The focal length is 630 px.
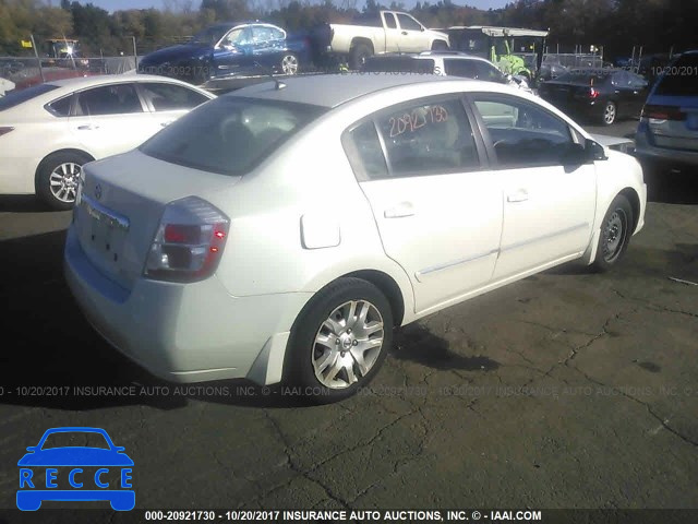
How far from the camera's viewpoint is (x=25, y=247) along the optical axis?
5.92 metres

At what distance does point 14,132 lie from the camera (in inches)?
270

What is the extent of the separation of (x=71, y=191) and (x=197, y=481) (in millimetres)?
5435

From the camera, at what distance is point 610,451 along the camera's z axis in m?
3.03

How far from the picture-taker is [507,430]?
3.19m

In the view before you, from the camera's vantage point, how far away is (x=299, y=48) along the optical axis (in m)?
18.0

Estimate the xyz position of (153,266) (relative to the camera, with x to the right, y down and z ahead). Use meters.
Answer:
(-0.88, 0.02, 2.83)

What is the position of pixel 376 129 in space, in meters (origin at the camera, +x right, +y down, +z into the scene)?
(0.15, -0.72, 3.44)

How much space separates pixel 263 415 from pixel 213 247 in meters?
1.02

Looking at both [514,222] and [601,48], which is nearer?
[514,222]

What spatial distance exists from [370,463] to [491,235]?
1.67 m

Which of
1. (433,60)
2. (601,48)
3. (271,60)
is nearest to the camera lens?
(433,60)

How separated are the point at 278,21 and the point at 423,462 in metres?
49.8

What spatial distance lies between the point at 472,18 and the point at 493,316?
6573cm

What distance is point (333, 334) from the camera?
3.26 metres

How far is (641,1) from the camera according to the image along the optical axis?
4822 centimetres

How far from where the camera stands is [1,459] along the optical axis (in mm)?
2943

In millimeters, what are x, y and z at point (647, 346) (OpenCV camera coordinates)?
(1932, 548, 4082)

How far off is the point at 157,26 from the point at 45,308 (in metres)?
51.8

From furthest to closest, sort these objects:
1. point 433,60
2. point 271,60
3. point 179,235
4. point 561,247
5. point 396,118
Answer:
point 271,60 > point 433,60 > point 561,247 > point 396,118 > point 179,235

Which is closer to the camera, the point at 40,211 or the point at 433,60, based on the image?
the point at 40,211

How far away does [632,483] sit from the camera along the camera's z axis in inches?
111

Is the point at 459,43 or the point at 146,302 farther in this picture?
the point at 459,43
